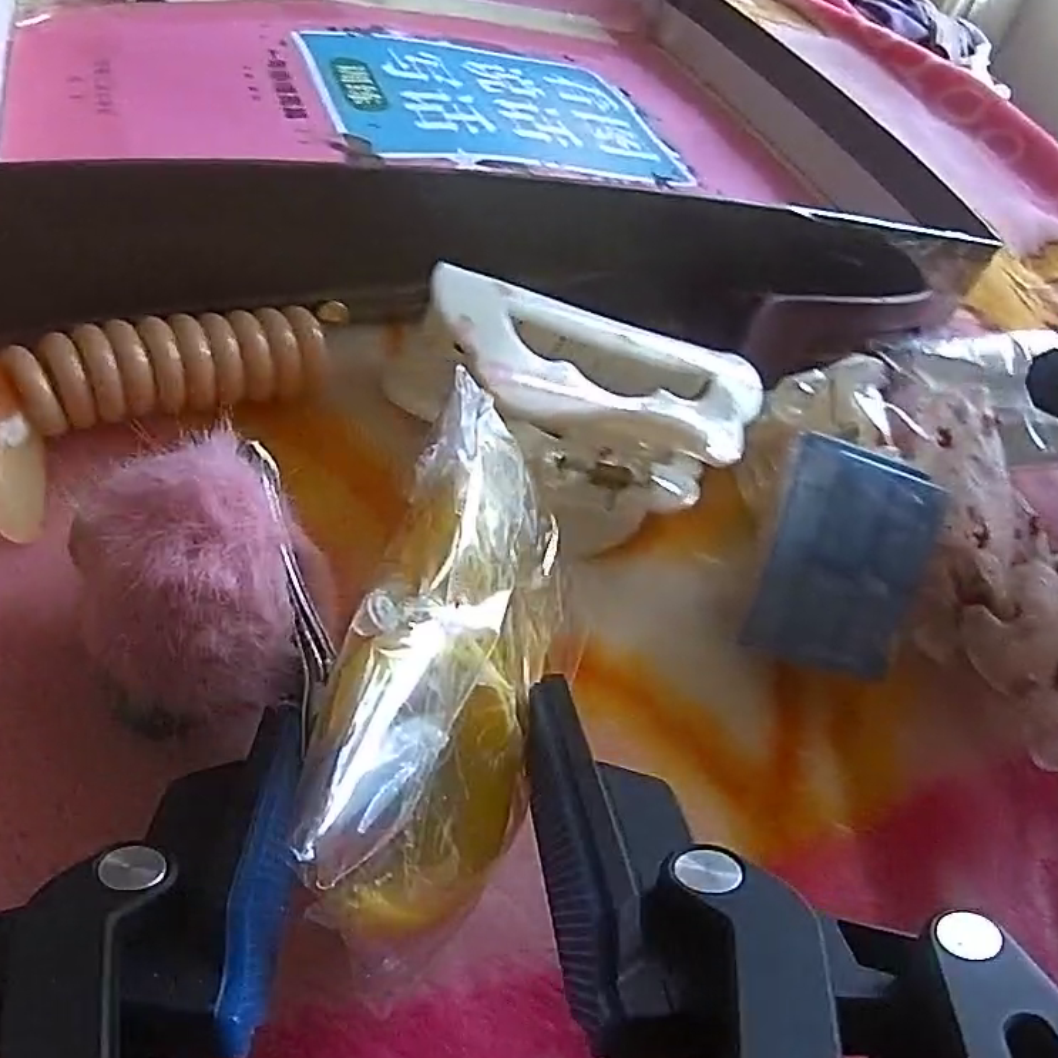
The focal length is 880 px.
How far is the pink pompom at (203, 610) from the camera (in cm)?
11.6
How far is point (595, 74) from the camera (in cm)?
31.0
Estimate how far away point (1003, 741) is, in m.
0.163
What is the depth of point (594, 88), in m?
0.296
